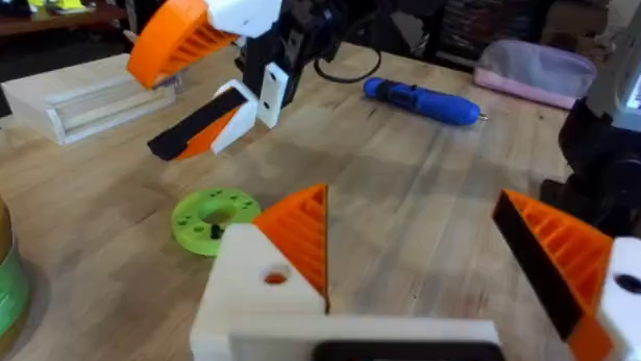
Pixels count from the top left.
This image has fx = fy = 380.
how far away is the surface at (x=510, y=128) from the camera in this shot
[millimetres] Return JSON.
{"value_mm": 661}
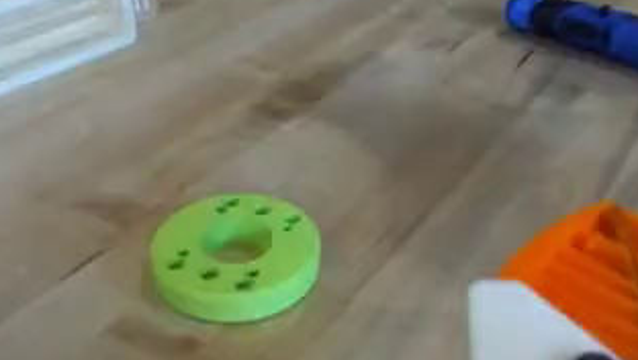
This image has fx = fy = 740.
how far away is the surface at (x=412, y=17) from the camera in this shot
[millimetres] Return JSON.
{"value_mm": 715}
